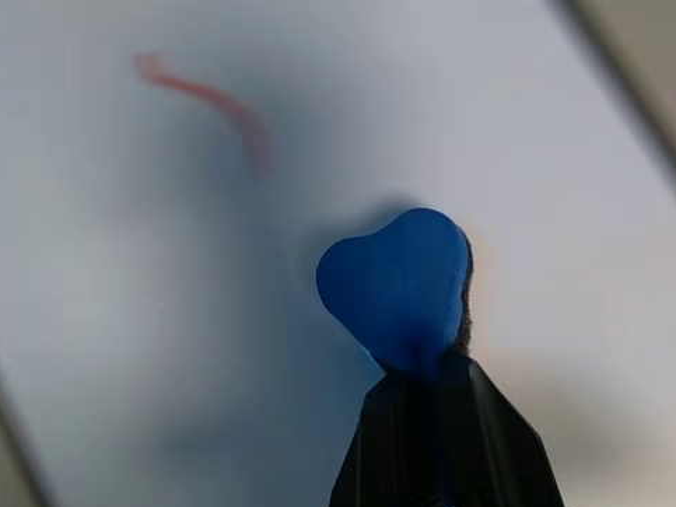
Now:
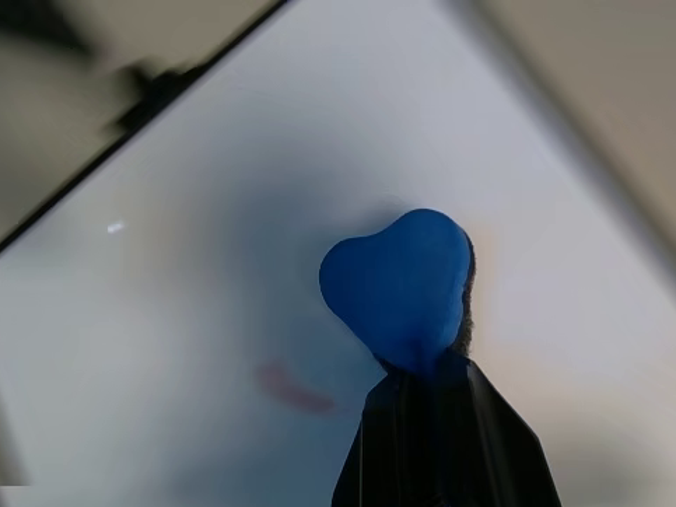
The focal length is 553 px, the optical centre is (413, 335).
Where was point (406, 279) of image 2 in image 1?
moved
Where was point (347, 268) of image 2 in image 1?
moved
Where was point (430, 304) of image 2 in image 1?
moved
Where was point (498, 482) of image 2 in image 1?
on the gripper
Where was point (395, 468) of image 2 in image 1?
on the gripper
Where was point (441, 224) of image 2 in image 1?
on the gripper
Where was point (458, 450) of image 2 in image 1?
on the gripper
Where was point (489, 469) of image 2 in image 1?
on the gripper
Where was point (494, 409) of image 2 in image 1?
on the gripper
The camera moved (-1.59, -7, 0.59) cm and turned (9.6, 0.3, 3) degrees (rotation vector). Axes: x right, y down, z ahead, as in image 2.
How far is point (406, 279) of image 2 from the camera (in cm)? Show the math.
Match in image 1: it moved, so can't triangulate
Depth by eye ≈ 13.8 cm
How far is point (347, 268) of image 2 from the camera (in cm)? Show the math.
Match in image 1: it moved, so can't triangulate
Depth by eye ≈ 14.3 cm
